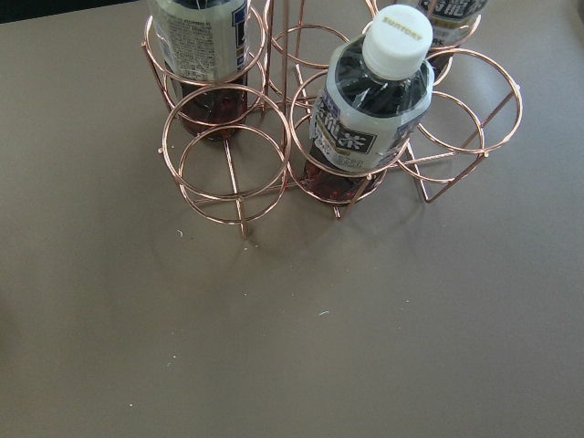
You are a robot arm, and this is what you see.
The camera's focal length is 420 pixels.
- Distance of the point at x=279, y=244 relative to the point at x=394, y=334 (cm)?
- Roughly 12.8 centimetres.
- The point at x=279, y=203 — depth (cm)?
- Roughly 39.6 centimetres.
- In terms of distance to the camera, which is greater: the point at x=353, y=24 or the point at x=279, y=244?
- The point at x=353, y=24.
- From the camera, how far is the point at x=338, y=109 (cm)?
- Roughly 23.5 centimetres.
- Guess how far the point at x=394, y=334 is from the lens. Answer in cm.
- Roughly 37.0 centimetres.
